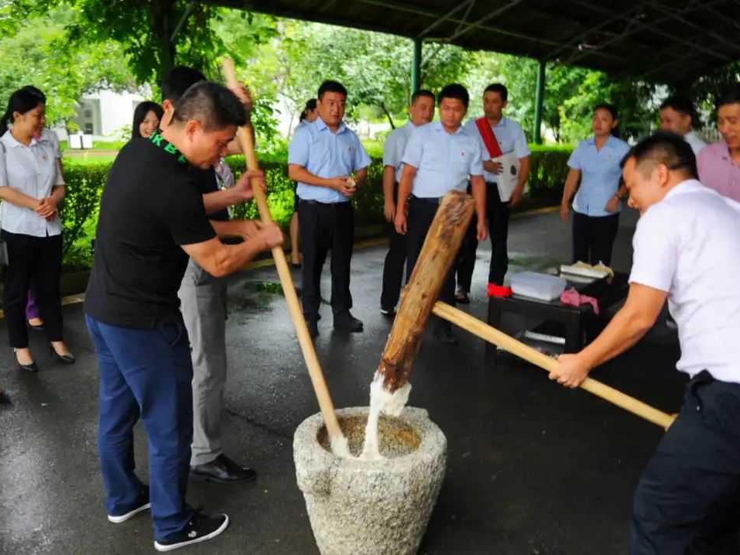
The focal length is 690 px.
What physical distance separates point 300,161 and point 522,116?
14.8 meters

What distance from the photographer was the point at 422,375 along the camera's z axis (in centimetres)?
478

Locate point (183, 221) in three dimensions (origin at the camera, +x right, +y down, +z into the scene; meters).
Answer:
(-0.63, -0.19, 2.36)

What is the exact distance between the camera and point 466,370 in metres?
4.89

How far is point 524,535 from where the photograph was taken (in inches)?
116

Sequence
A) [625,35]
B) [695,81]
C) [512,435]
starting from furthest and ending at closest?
1. [695,81]
2. [625,35]
3. [512,435]

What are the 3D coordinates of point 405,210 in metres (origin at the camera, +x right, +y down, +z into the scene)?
(0.30, -0.57, 5.83)

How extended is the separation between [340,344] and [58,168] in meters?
2.36

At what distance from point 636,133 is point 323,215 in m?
12.6

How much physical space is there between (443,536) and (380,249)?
6.39 meters

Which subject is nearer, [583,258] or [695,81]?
[583,258]

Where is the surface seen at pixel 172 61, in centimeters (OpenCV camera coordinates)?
(-200, -219, 705)

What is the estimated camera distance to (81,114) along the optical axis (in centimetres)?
3058

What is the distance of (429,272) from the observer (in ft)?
8.29

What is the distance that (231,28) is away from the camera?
29.5 feet

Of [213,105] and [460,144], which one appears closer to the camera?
[213,105]

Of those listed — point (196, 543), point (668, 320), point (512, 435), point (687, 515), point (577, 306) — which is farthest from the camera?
point (668, 320)

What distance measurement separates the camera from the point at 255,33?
8.45 metres

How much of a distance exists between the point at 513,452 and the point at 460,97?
2818mm

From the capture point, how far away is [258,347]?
5.27 m

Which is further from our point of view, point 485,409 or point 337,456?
point 485,409

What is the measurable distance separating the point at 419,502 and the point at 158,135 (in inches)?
63.4

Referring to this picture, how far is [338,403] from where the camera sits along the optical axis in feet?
14.1
